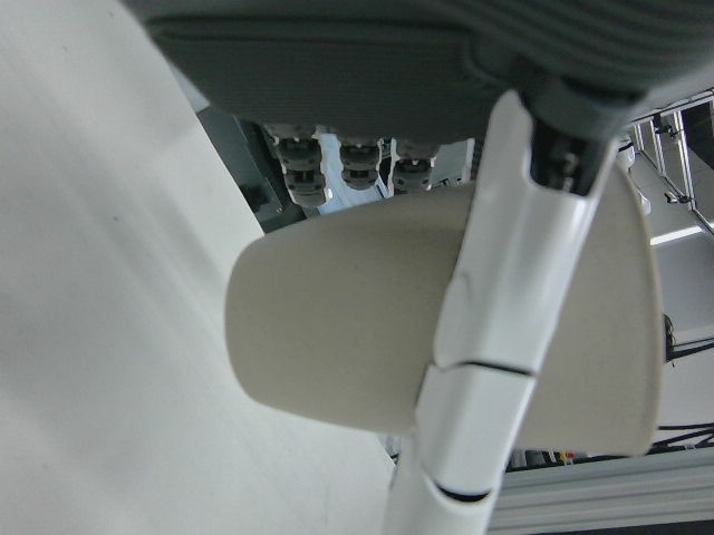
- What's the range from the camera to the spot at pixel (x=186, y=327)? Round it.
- ~13in
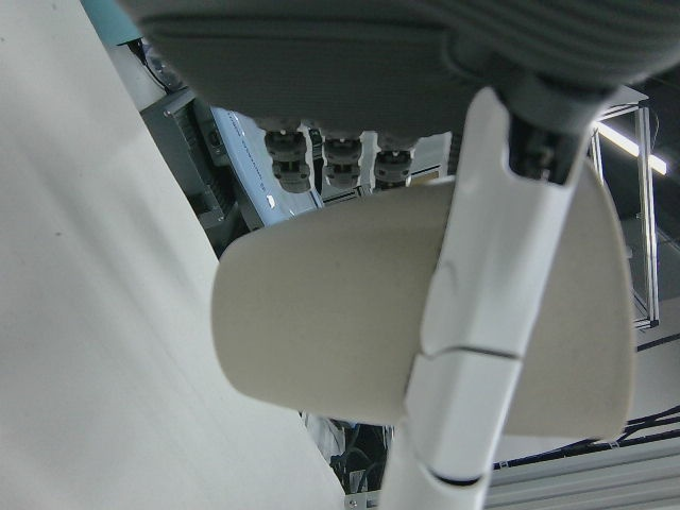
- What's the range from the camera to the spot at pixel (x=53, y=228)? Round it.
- ~10in
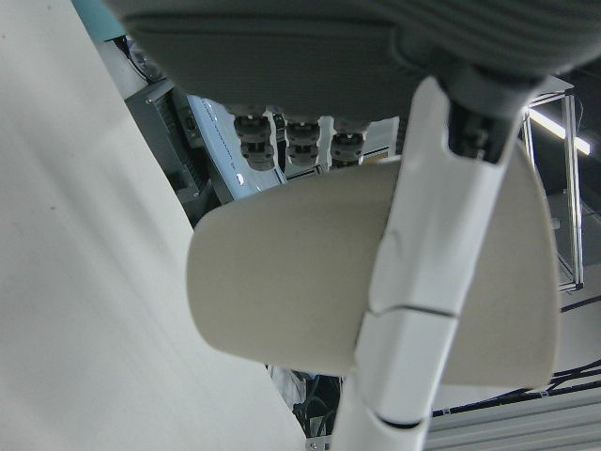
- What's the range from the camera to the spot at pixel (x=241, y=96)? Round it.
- ~4in
